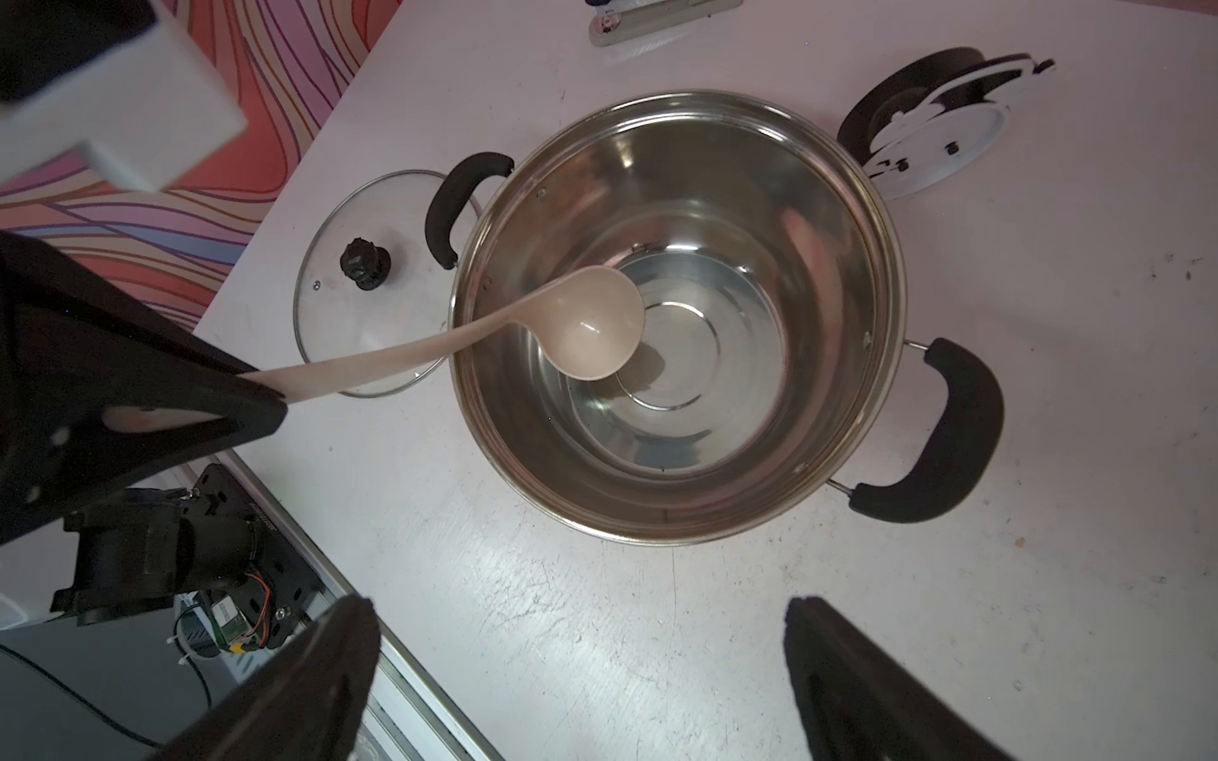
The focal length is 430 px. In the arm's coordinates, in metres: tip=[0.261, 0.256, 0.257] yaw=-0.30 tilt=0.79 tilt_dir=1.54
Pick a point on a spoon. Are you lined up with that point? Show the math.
Spoon: pixel (581, 315)
Going straight down, the gripper lands at: (674, 547)
Offset right in the picture ≈ -0.053 m
Offset up in the picture ≈ 0.151 m
Picture right, in the arm's axes = (cos(yaw), sin(yaw)) = (cos(-0.30), sin(-0.30)) = (0.955, -0.296)
Picture up, in the arm's axes = (-sin(yaw), cos(yaw)) = (0.296, 0.955)
Move = offset right × picture right + offset up × picture up = -0.053 × (0.955, -0.296) + 0.151 × (0.296, 0.955) = (-0.006, 0.160) m
Goal = tip + move = (0.261, 0.256) + (-0.006, 0.160) = (0.255, 0.416) m
Length of the move = √((-0.006)² + 0.160²) = 0.160 m
Lined up (within 0.02 m)? 0.160 ≥ 0.02, so no
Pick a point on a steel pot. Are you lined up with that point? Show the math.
Steel pot: pixel (700, 191)
Going straight down, the gripper lands at: (674, 547)
Offset right in the picture ≈ 0.036 m
Offset up in the picture ≈ 0.238 m
Picture right, in the arm's axes = (cos(yaw), sin(yaw)) = (cos(-0.30), sin(-0.30)) = (0.955, -0.296)
Picture up, in the arm's axes = (-sin(yaw), cos(yaw)) = (0.296, 0.955)
Move = offset right × picture right + offset up × picture up = 0.036 × (0.955, -0.296) + 0.238 × (0.296, 0.955) = (0.105, 0.217) m
Goal = tip + move = (0.261, 0.256) + (0.105, 0.217) = (0.366, 0.473) m
Length of the move = √(0.105² + 0.217²) = 0.241 m
Lined up (within 0.02 m)? 0.241 ≥ 0.02, so no
